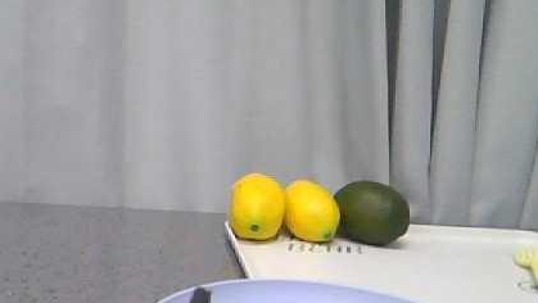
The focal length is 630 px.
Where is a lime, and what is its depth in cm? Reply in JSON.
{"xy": [373, 207], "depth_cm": 66.7}
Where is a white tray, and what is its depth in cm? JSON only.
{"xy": [444, 267], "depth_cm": 62.7}
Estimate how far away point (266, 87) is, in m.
0.769
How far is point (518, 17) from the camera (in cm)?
76.7
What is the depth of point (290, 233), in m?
0.713
